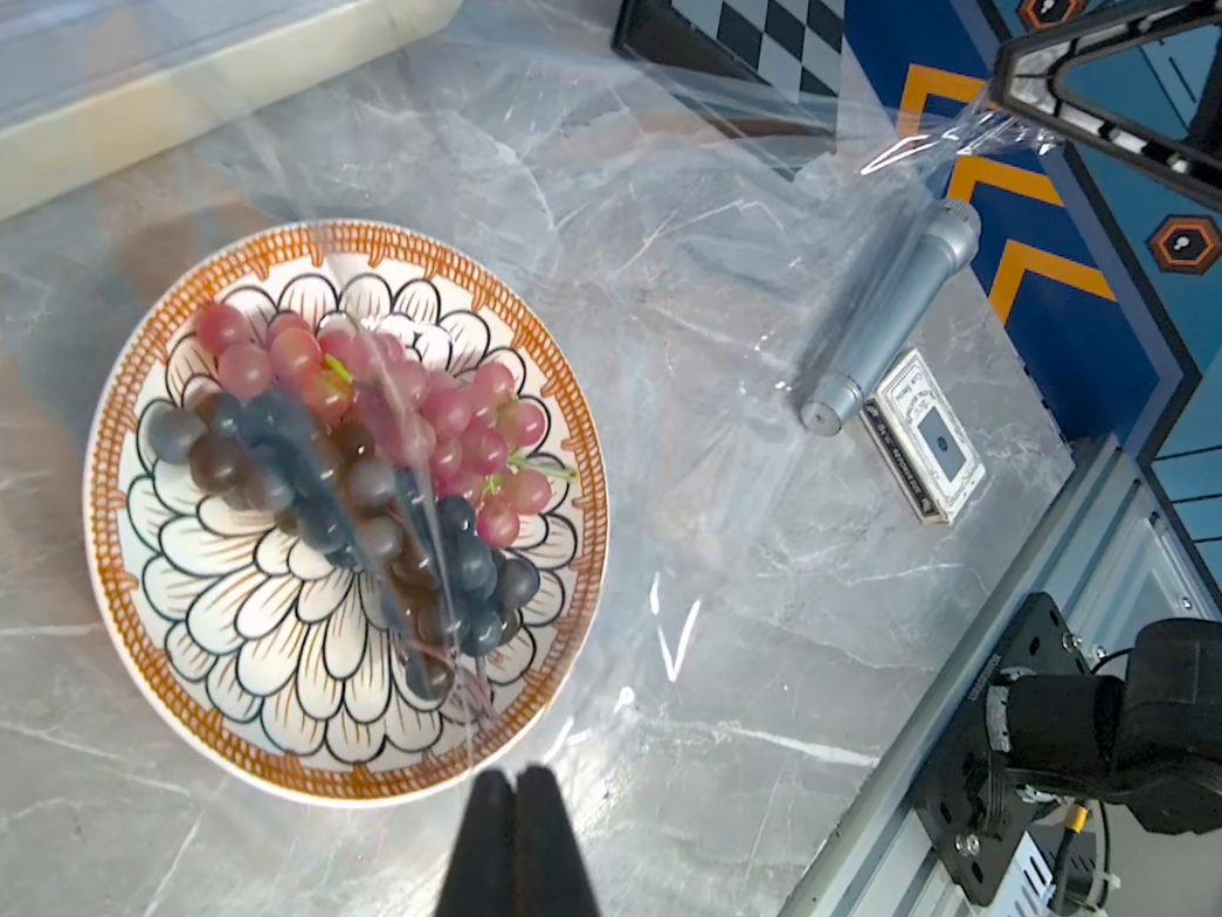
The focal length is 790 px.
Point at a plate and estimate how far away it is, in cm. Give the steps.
Location: (259, 656)
Edges: (87, 534), (605, 492)
Apparent size = √((605 − 87)² + (534 − 492)²) = 520 px
Real size ≈ 19.7 cm
Distance = focal length × real size / apparent size = 790 × 19.7 / 520 = 29.9 cm
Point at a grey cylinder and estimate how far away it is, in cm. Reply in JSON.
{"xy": [945, 238], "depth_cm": 54.2}
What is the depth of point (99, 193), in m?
0.310
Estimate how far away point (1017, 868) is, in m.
0.451
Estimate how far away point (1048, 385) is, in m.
0.689
